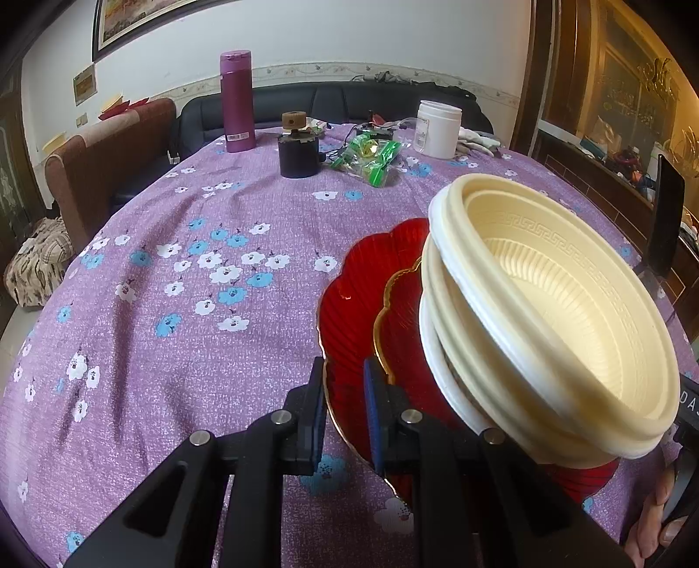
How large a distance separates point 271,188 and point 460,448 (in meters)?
0.34

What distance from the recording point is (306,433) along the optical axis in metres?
0.07

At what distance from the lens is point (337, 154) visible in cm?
38.5

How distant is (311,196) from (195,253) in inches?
5.79

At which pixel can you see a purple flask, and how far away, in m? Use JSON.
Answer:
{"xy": [237, 100], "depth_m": 0.383}

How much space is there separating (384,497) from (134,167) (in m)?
1.66

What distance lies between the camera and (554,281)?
0.14m

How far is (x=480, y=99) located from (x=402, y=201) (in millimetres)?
1728

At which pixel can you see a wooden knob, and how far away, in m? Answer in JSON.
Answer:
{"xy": [294, 121], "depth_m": 0.304}

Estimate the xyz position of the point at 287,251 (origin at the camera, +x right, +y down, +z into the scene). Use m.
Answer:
(-0.054, -0.038, 0.230)

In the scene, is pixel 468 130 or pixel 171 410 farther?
pixel 468 130

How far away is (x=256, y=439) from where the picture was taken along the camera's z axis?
6.3cm

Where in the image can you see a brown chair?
(100, 166)

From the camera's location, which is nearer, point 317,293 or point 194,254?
point 317,293

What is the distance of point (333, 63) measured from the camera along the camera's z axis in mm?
1158

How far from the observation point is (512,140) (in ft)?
4.23

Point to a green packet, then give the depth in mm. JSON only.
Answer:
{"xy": [371, 159], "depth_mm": 324}

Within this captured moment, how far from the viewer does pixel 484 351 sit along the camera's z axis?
6.8 cm

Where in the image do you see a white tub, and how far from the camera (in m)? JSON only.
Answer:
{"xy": [438, 129], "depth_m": 0.402}

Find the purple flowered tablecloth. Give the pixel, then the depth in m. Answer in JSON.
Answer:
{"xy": [196, 271], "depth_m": 0.208}

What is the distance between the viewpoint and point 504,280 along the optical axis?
0.206ft

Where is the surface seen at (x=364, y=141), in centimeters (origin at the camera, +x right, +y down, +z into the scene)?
(2.2, -21.3, 33.2)

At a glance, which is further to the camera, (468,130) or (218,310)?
(468,130)
